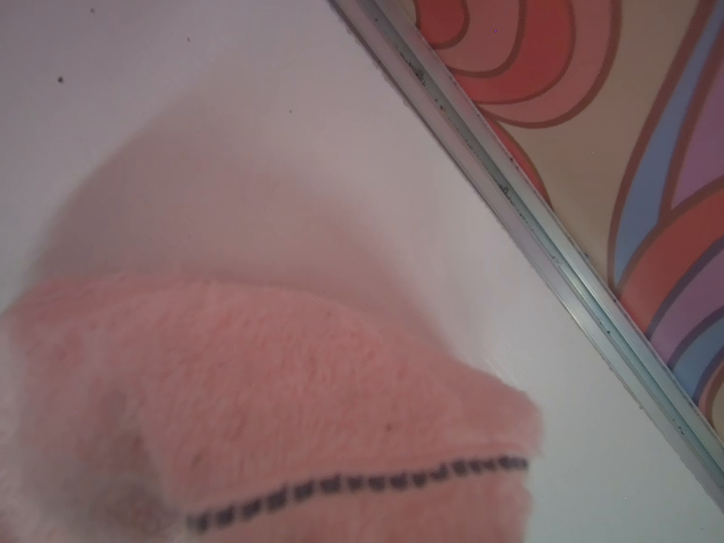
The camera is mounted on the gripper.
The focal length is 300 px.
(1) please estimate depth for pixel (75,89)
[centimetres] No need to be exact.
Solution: 14
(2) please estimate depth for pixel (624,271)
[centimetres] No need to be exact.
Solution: 19
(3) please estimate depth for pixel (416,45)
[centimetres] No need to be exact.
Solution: 18
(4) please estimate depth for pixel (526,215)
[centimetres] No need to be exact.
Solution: 19
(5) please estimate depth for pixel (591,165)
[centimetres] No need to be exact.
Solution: 17
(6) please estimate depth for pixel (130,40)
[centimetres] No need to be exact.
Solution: 14
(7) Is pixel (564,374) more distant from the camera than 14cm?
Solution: Yes.
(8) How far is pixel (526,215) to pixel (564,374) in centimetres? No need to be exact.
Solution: 9
